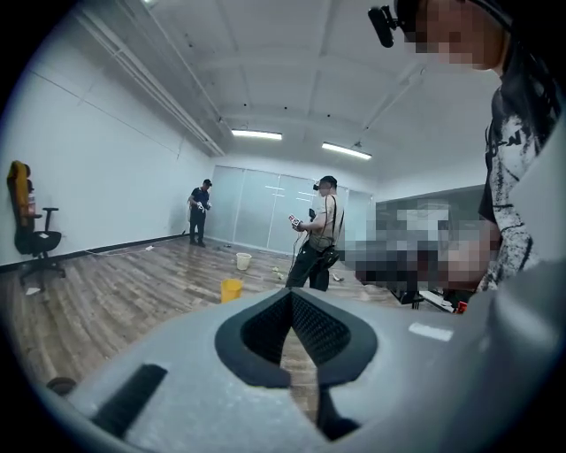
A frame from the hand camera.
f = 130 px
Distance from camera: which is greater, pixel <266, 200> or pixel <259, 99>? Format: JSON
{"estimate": "pixel <266, 200>"}
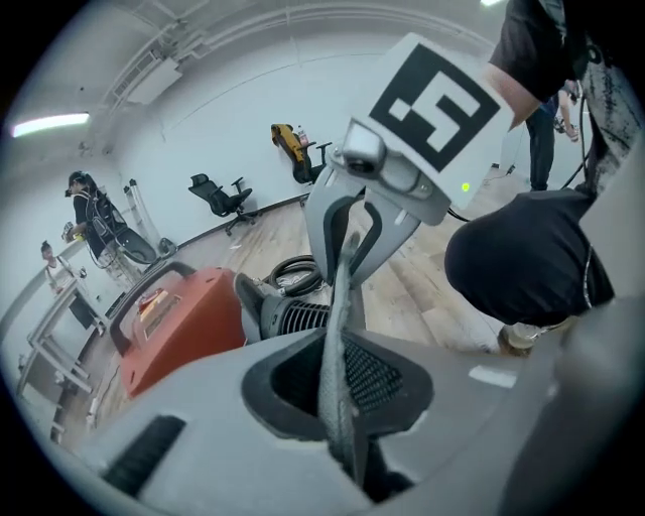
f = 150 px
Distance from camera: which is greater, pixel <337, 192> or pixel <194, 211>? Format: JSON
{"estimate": "pixel <194, 211>"}
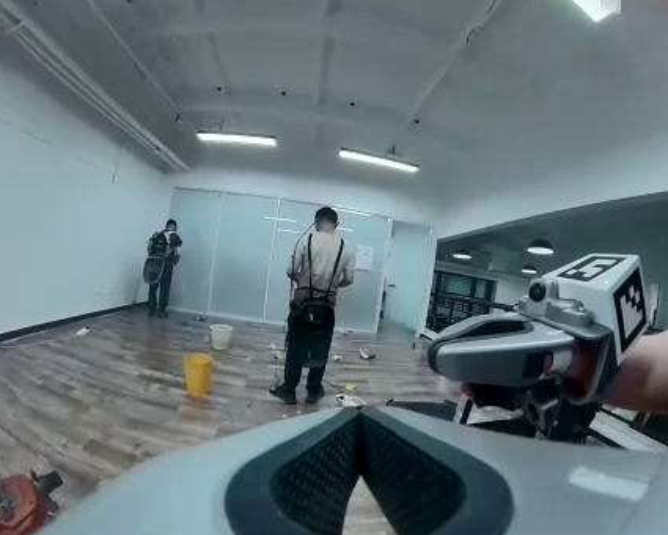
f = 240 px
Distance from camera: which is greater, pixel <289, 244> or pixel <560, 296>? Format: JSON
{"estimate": "pixel <289, 244>"}
